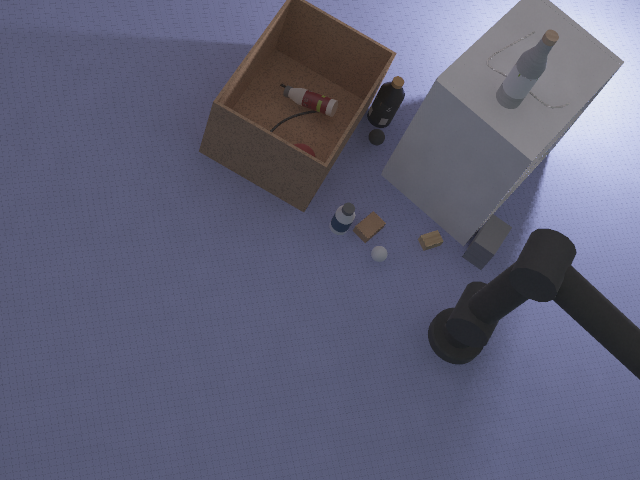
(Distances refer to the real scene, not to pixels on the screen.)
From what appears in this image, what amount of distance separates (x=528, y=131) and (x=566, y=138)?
1.994 feet

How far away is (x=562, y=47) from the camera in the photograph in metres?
2.573

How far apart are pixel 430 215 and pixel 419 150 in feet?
0.686

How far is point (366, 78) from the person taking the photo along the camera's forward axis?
2812 mm

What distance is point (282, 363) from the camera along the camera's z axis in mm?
2490

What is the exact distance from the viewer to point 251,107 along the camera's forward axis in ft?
9.135

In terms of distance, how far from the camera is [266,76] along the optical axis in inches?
111.81

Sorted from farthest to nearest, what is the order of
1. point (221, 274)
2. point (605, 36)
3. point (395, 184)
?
point (605, 36)
point (395, 184)
point (221, 274)

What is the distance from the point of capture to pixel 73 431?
7.555 ft

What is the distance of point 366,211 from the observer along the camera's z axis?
273.2 centimetres

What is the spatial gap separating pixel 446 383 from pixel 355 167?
60.1cm

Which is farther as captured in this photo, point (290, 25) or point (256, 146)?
point (290, 25)

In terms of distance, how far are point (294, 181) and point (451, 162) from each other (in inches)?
14.72

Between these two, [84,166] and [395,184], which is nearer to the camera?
[84,166]

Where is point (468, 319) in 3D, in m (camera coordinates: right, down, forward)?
(0.331, 0.177, 2.436)

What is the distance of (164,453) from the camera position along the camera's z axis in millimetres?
2330

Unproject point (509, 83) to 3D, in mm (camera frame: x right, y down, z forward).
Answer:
(414, -342, 2391)
